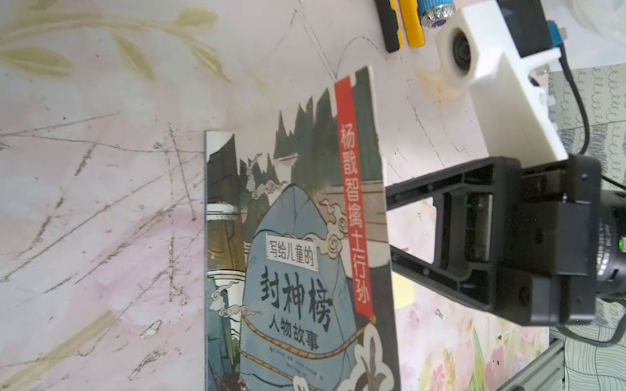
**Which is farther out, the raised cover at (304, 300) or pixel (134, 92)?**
pixel (134, 92)

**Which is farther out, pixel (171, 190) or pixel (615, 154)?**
pixel (615, 154)

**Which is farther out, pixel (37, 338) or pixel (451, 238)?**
pixel (37, 338)

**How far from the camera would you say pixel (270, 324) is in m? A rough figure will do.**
0.20

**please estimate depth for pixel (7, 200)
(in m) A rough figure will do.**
0.21

